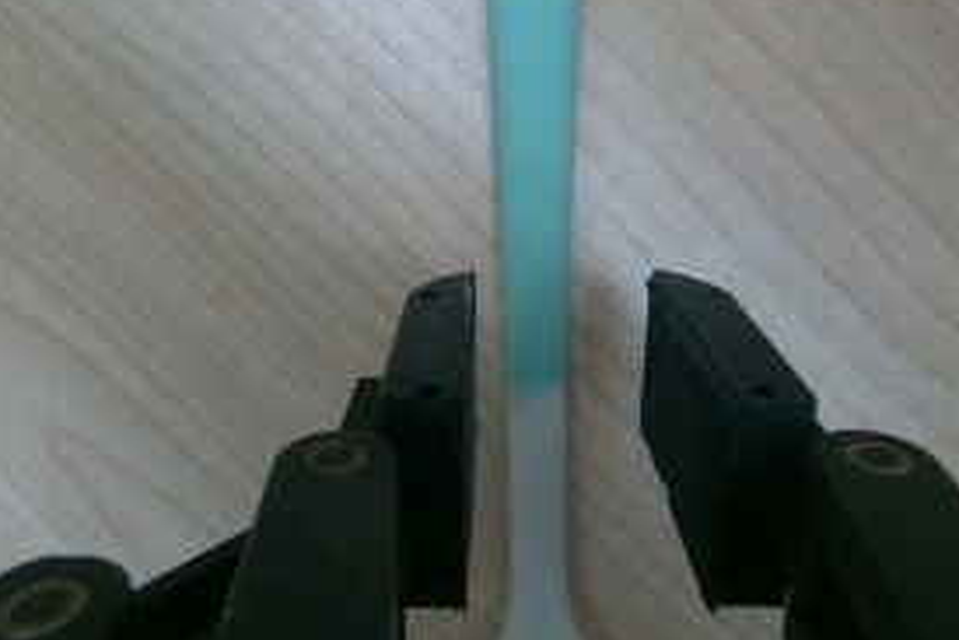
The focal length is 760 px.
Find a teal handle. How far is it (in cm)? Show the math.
Position in the image: (540, 190)
Endpoints: (495, 129), (572, 129)
Size in pixels = 572 - 495 = 77 px
Actual size: about 1.2 cm
Distance from the camera = focal length * actual size / size in pixels = 760 * 1.2 / 77 = 11.8 cm
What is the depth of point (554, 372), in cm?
12.4
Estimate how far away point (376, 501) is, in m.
0.064
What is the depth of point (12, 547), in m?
0.124
